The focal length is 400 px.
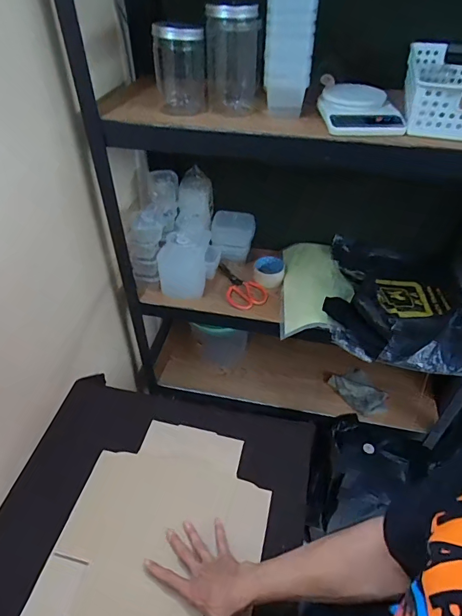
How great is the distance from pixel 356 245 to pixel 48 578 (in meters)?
1.003

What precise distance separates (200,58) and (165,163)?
32.4 cm

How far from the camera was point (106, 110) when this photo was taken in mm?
834

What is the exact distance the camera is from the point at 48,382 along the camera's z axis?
0.814 m

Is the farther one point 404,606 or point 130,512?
point 130,512

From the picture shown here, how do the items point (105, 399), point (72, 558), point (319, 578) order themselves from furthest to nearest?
point (105, 399), point (72, 558), point (319, 578)

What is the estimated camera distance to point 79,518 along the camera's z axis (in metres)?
0.723

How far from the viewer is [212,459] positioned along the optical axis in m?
0.803

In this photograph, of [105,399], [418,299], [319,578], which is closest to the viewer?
[319,578]

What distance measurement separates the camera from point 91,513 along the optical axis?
0.732 metres

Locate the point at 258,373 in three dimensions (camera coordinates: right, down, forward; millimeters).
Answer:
(90, 212, 1309)

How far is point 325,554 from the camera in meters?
0.492

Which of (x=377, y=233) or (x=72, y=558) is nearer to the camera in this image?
(x=72, y=558)

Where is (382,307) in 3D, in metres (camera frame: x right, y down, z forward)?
(0.359, -0.002, 0.953)

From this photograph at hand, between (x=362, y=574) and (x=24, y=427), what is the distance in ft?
1.978

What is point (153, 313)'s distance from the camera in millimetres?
1071

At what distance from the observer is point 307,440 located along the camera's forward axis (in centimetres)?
84.3

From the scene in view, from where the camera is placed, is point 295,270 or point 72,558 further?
point 295,270

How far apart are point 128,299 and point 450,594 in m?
0.938

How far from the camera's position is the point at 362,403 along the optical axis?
1.228 meters

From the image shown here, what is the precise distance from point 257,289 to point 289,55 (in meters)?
0.552

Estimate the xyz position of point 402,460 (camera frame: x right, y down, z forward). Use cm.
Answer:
(48.8, 43.3, 114.3)

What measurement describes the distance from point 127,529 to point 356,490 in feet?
2.087
